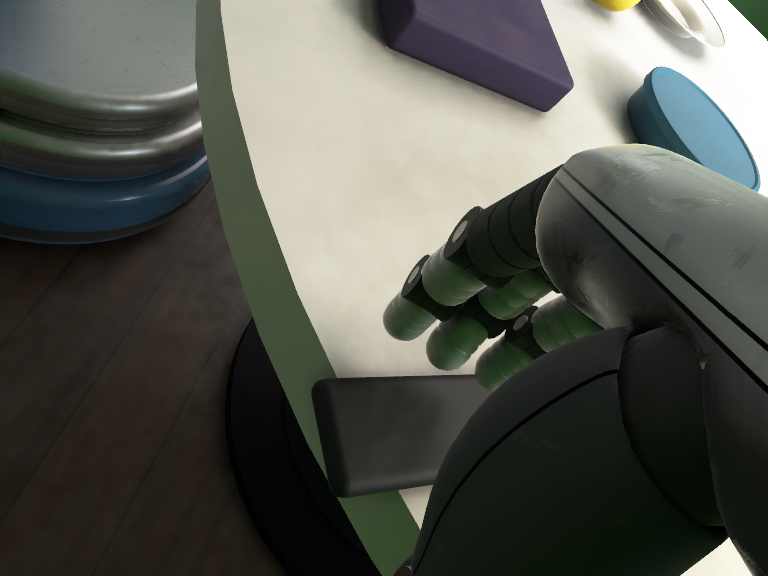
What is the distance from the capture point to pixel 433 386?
29.9cm

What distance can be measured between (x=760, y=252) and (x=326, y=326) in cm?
21.9

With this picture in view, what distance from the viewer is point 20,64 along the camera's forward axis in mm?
780

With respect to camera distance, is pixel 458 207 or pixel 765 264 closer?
pixel 765 264

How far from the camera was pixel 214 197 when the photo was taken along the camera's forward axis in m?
1.227

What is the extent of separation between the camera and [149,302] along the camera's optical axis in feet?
3.445

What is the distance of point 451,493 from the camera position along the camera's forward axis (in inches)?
4.52

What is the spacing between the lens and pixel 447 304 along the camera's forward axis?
0.250m

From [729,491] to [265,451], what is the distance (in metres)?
0.978

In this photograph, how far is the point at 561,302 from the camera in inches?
10.09

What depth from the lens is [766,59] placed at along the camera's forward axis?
106.3 centimetres

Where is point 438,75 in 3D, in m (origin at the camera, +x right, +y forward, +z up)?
(0.039, 0.463, 0.153)

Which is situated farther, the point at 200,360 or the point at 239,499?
the point at 200,360

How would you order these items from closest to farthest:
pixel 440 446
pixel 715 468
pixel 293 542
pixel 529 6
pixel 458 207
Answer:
pixel 715 468, pixel 440 446, pixel 458 207, pixel 529 6, pixel 293 542

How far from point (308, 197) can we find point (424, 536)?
0.765 feet

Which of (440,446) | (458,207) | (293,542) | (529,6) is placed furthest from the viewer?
(293,542)

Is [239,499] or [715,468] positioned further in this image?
[239,499]

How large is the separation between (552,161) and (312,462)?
69.8 cm

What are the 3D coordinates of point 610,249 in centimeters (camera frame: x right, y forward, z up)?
(4.4, 12.4, 0.7)

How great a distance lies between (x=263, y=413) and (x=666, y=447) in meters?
0.989

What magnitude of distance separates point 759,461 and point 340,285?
0.808 ft

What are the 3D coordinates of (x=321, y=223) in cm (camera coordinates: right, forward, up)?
(-3.2, 32.8, 3.3)

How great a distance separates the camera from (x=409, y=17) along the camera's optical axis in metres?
0.421
